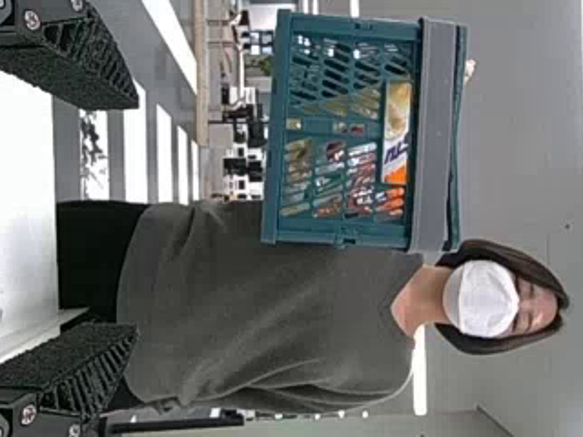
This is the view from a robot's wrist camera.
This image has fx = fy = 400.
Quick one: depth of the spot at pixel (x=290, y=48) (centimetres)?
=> 50.7
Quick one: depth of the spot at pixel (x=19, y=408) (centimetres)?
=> 14.2
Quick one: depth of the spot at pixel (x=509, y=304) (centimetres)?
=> 70.1
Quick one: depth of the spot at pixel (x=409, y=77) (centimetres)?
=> 51.0
